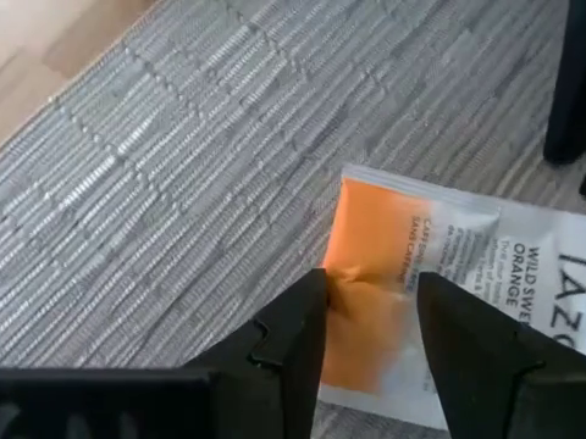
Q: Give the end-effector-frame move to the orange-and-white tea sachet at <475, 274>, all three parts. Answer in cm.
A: 2.8 cm to the right, 0.2 cm up and 0.6 cm forward, gripper frame.
